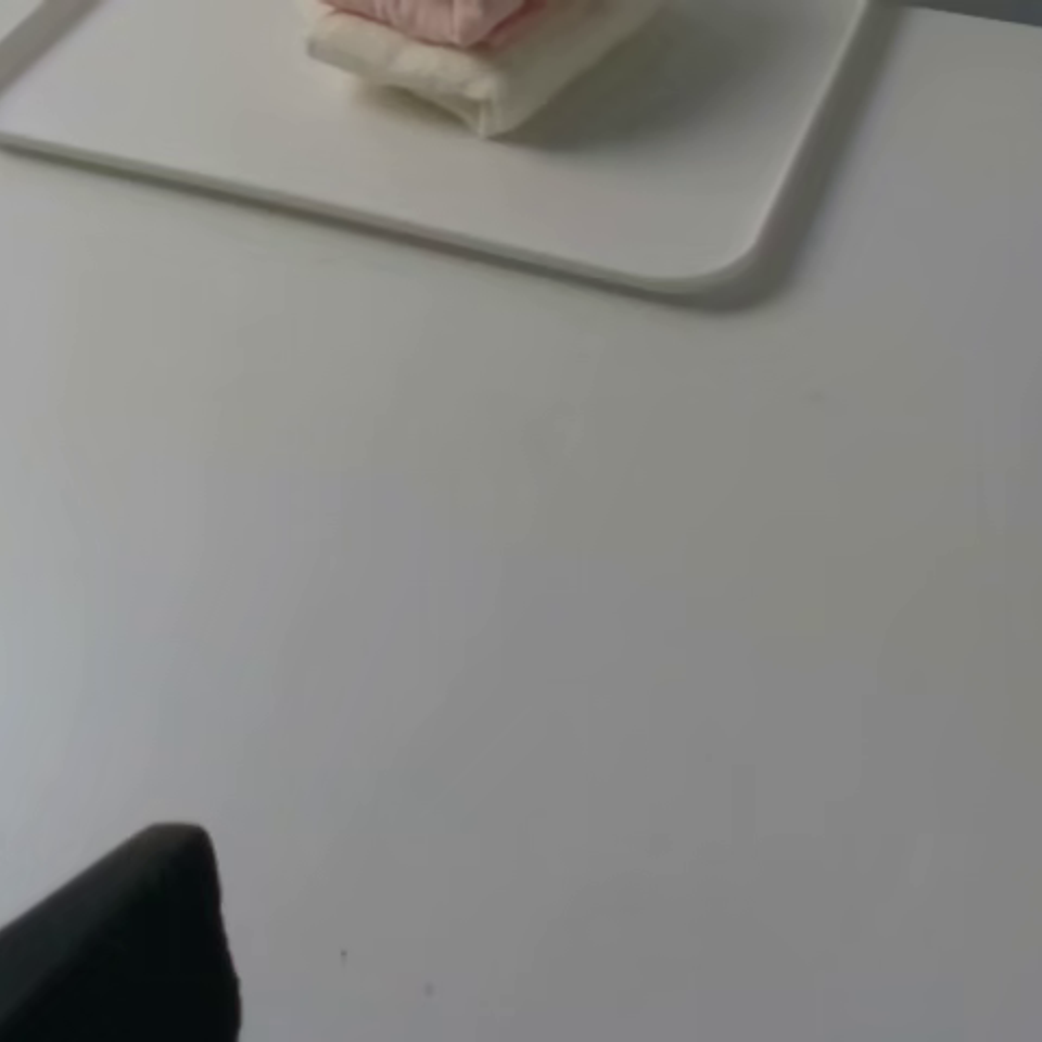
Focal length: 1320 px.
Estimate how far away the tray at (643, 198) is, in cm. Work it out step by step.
Real span ≈ 33.5 cm
Edge pixels: (7, 146), (804, 146)
Span in the image = 804 − 7 = 797 px
Depth = focal length × real span ÷ span in the image = 1320 × 33.5 ÷ 797 = 55.5 cm
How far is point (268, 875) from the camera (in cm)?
38.1
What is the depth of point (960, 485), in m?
0.46
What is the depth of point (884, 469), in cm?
46.4
